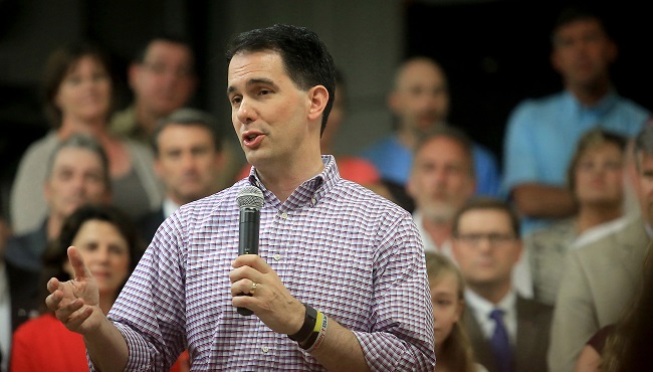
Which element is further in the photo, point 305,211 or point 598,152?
point 598,152

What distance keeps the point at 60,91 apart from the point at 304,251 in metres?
5.83

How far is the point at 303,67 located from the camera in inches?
184

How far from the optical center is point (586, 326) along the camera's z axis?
24.4 feet

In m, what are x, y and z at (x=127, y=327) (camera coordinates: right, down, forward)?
(-0.44, 0.31, 4.52)

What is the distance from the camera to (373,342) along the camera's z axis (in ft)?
14.1

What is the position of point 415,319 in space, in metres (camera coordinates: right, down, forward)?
(0.19, 0.29, 4.44)

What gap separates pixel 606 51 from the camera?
9.80 metres

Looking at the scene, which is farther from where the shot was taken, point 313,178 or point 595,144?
point 595,144

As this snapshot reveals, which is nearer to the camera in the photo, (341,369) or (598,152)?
(341,369)

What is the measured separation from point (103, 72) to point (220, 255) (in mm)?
5691

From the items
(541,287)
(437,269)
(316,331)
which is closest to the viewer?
(316,331)

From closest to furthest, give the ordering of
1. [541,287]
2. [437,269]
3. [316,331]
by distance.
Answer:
[316,331], [437,269], [541,287]

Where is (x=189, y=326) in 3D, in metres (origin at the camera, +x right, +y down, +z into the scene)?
(-0.31, 0.31, 4.59)

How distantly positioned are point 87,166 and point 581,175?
2.29m

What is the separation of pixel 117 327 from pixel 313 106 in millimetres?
725

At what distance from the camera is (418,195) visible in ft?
30.7

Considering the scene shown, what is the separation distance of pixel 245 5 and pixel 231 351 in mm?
7766

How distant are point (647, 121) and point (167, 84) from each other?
2516mm

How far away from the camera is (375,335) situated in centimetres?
435

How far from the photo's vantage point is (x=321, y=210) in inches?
183

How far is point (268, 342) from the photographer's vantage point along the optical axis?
4.42m

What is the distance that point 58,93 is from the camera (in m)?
10.2
